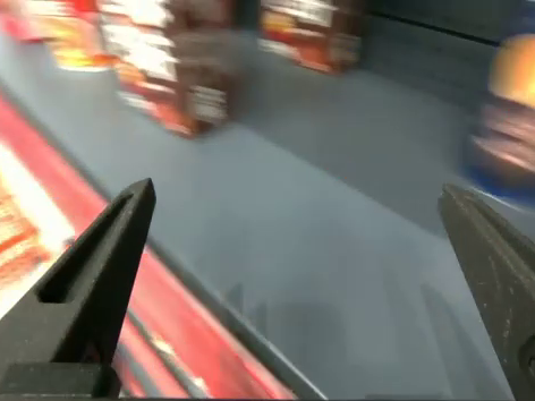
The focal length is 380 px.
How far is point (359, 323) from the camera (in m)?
0.201
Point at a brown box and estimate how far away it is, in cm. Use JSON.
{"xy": [311, 27], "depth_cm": 38.1}
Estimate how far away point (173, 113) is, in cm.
31.5
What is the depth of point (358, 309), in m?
0.206
